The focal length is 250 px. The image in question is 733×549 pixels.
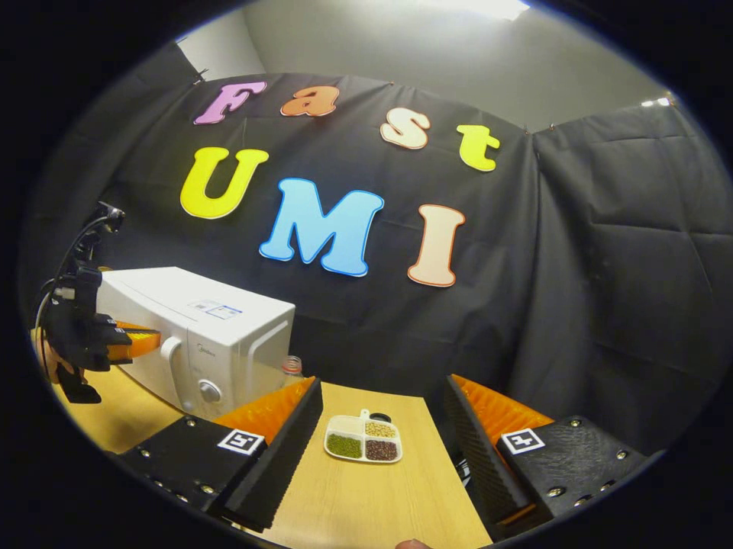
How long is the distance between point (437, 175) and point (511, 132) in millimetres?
560

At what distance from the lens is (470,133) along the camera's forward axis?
796 mm

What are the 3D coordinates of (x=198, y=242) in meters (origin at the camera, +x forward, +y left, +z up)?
(0.705, 0.585, 0.130)

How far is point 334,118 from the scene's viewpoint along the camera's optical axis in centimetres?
75.8

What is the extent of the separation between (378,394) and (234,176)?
0.92m

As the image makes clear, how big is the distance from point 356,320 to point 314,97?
1.02 m

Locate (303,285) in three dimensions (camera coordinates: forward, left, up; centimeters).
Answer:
(73.7, 19.4, -3.8)

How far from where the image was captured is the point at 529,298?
2.290ft

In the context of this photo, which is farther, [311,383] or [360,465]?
[360,465]

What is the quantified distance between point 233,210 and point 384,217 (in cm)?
51.0

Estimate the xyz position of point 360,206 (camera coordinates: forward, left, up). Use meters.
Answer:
(0.751, 0.020, 0.245)

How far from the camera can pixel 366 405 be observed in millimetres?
544

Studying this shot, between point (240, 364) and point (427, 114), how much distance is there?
111.2cm

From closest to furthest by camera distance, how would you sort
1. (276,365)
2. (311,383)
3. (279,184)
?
(311,383) → (276,365) → (279,184)

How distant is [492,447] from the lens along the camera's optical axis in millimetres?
61

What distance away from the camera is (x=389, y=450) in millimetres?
359

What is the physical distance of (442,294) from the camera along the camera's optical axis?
30.10 inches

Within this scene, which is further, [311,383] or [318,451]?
[318,451]

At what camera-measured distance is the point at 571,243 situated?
0.62 meters

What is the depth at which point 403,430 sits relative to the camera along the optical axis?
17.69 inches

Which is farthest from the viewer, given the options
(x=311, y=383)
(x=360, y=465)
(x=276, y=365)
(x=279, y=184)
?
(x=279, y=184)

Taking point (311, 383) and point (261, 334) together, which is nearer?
point (311, 383)

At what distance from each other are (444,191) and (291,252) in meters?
0.56
